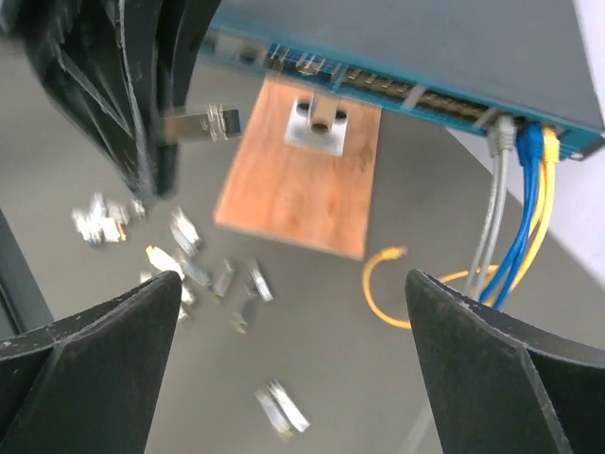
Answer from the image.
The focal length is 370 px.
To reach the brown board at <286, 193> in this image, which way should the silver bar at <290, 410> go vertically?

up

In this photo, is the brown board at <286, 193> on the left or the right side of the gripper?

left

